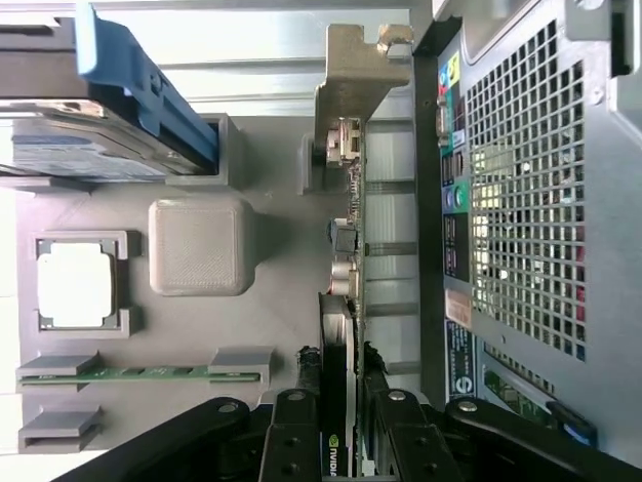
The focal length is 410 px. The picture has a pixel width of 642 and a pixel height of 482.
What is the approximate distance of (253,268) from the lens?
0.126m

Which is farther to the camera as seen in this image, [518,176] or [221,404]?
[518,176]

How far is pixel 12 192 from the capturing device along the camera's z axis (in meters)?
0.254

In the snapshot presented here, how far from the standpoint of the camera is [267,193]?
0.255m

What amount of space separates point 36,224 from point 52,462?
0.157 m

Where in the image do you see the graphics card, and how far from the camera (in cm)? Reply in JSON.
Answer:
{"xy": [337, 332], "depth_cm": 13.8}

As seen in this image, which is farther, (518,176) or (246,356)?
(246,356)

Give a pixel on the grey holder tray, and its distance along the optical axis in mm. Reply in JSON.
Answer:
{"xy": [271, 158], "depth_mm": 255}

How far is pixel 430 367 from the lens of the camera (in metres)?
0.251

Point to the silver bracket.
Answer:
(354, 75)

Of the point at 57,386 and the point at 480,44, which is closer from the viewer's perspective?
the point at 480,44

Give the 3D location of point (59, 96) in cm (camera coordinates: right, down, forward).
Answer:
(-6.7, -3.7, 10.3)

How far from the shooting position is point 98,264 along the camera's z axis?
0.777 ft

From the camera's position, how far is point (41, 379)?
0.737 ft

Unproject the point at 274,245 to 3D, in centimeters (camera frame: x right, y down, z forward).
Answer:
(-3.0, 0.3, 25.7)

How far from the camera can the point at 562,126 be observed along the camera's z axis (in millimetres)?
130

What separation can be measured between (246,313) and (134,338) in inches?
2.85

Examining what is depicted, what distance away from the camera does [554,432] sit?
0.089 m

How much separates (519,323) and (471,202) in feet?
0.224

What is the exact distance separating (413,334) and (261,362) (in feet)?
0.332
